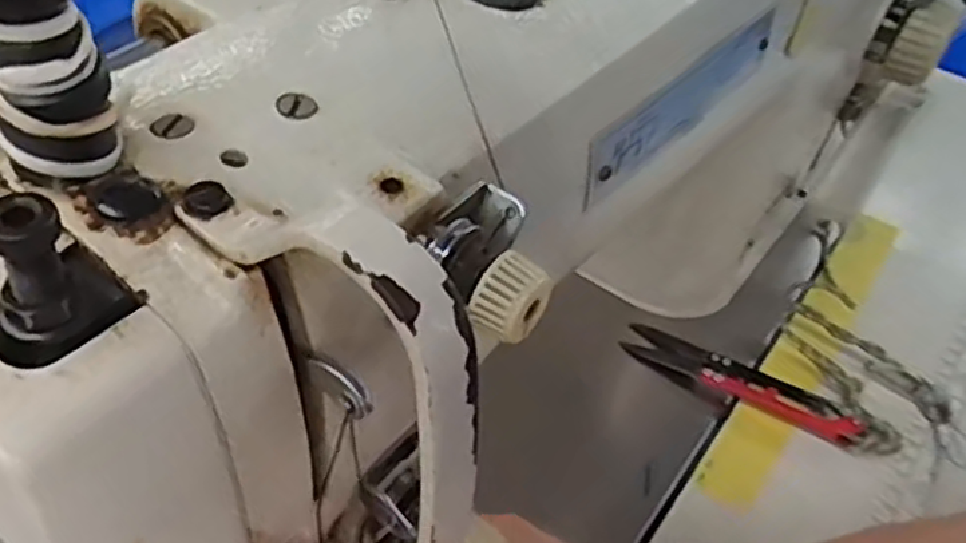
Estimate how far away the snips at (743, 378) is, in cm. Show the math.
Edge pixels: (624, 342), (862, 437)
Physical size ~ 11.8 cm
Apparent size = sqrt((862 - 624)**2 + (437 - 342)**2) = 256 px
Focal length ~ 860 px
Distance = focal length * physical size / apparent size = 860 * 11.8 / 256 = 39.6 cm
